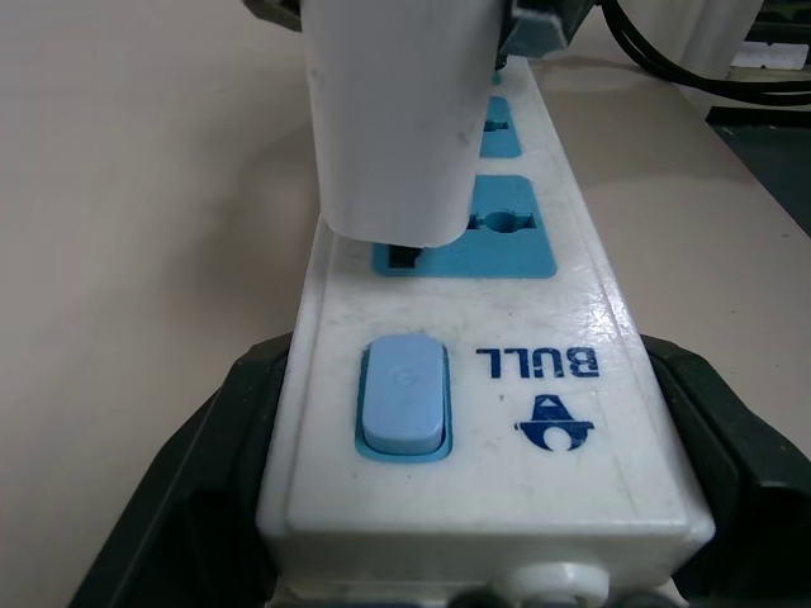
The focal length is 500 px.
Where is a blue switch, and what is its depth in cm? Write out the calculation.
Pixel: (403, 408)
Opposite edges: (360, 397), (447, 397)
Span in pixels = 447 - 360 = 87 px
Actual span ≈ 1.2 cm
Distance = focal length × actual span / span in pixels = 500 × 1.2 / 87 = 6.9 cm
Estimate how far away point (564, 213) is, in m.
0.102
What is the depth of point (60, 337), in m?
0.117
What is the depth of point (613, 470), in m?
0.062
